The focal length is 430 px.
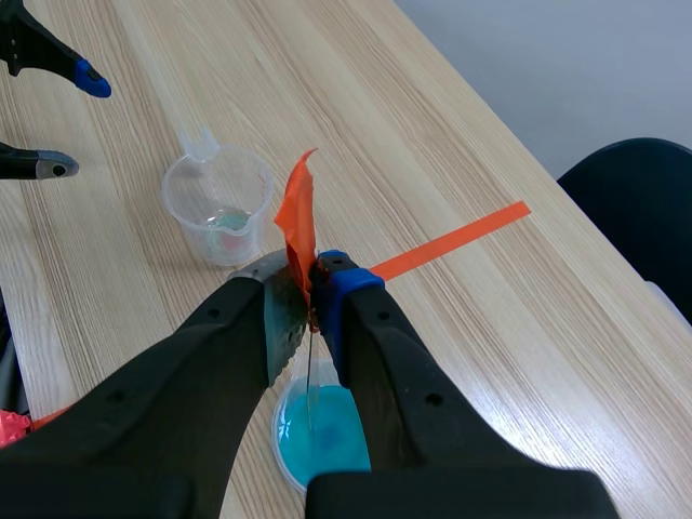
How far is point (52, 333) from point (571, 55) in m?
1.026

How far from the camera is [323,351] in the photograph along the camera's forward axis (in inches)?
15.61

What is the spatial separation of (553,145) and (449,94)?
64.6 centimetres

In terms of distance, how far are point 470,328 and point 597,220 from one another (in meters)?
0.249

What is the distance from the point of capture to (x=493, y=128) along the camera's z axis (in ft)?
1.858

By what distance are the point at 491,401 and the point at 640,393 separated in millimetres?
161

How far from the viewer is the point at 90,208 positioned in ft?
1.425

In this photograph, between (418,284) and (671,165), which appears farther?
(671,165)

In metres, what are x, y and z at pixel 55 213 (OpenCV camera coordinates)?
(-0.303, -0.045, 0.426)

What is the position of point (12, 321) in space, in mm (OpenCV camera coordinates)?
(-304, 57, 373)

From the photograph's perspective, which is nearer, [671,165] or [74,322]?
[74,322]

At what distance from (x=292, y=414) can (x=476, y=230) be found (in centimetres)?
28.3

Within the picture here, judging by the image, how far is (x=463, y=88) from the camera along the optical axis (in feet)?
1.955

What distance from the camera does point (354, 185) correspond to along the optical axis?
0.493m

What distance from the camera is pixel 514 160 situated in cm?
54.4

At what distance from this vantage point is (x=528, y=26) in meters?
0.855

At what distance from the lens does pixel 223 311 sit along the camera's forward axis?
0.092 meters

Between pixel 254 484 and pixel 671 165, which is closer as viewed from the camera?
pixel 254 484

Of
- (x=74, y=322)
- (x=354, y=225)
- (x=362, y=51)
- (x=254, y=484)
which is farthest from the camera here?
(x=362, y=51)

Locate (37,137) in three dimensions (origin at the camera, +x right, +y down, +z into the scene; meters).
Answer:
(-0.352, -0.133, 0.465)

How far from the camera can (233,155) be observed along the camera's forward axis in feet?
1.251

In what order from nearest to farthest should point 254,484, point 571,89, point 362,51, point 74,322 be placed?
point 254,484 → point 74,322 → point 362,51 → point 571,89

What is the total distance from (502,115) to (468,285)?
0.750 m
